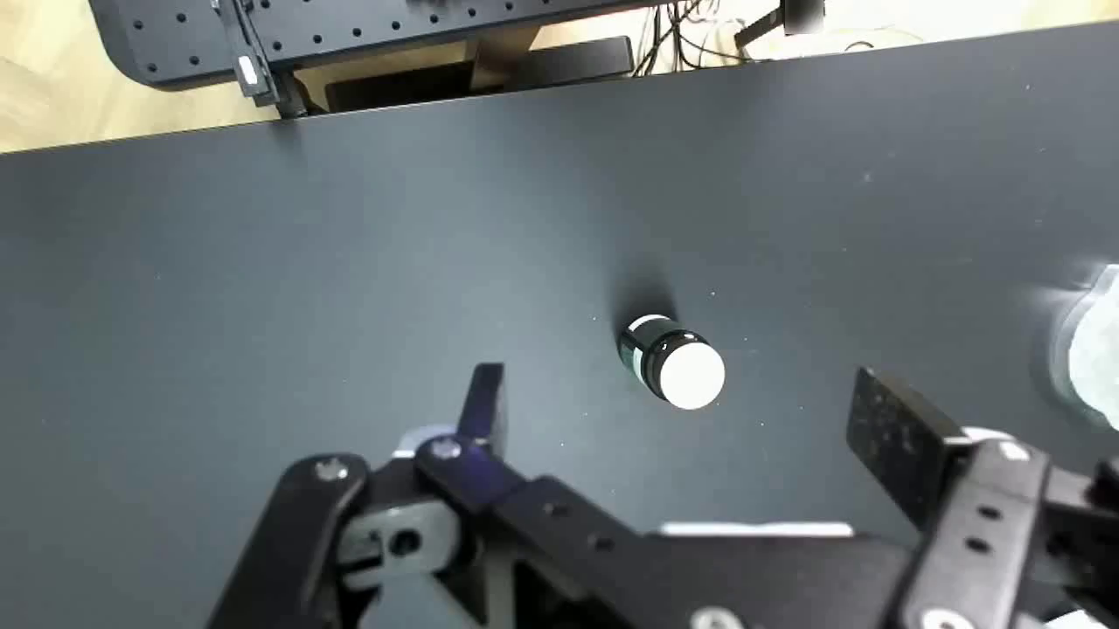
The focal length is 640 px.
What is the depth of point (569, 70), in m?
1.15
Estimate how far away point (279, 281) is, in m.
0.56
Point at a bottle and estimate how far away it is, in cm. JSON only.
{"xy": [669, 358], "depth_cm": 51.0}
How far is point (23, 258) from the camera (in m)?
0.52
